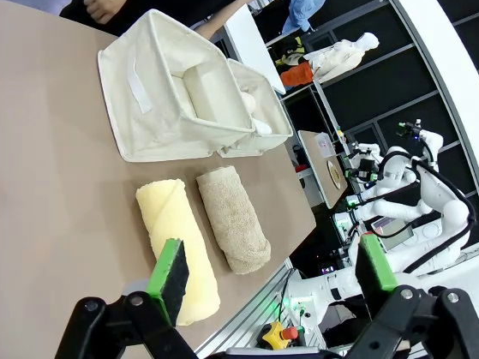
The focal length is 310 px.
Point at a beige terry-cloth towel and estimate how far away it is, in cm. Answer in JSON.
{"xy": [243, 242], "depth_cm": 55.9}
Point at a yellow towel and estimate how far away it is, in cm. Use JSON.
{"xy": [167, 213], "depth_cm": 41.7}
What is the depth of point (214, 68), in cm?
69.5
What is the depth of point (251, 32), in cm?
161.3
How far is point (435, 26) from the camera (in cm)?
341.7
